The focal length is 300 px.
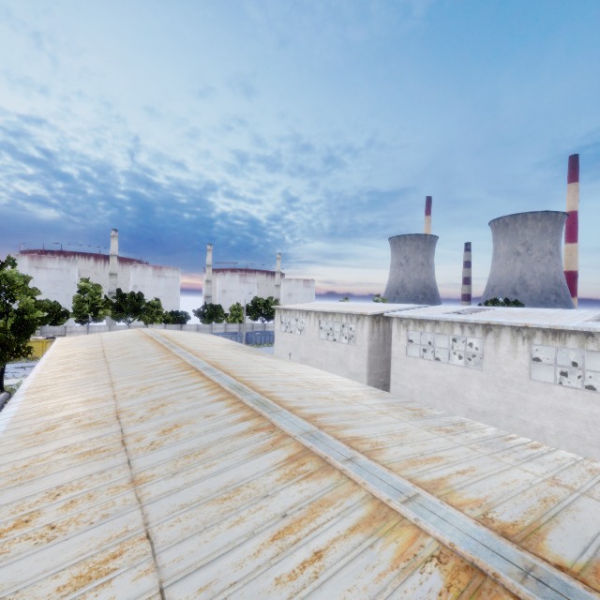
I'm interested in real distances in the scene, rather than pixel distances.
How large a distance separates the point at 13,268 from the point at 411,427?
33.0 metres

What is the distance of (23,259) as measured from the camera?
218 feet

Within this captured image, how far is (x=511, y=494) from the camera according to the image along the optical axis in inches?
211

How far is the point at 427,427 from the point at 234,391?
610cm

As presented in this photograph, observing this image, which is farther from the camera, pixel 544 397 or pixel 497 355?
pixel 497 355

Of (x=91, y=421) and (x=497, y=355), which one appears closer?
(x=91, y=421)

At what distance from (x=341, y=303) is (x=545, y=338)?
951 inches

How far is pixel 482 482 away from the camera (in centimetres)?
570

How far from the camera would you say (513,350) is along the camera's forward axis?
17.5 m

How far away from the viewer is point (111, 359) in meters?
16.2

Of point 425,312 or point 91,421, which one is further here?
point 425,312

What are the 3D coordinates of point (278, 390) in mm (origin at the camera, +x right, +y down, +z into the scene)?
(-764, 3277, 10867)

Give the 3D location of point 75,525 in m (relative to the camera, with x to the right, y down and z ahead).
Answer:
(-3.51, 3.52, 4.68)

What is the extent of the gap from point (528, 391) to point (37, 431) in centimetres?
2181

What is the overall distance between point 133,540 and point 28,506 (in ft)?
7.95

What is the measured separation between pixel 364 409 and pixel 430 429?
6.81 feet

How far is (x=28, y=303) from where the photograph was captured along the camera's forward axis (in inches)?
1042

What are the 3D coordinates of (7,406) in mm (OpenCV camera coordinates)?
(-9834, 3572, 10070)

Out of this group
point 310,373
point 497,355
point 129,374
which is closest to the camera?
point 129,374

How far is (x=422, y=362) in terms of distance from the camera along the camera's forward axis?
878 inches

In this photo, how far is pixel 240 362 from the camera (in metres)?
16.0

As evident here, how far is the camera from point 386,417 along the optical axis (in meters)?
9.22

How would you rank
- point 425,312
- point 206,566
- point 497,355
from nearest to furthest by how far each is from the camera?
point 206,566, point 497,355, point 425,312
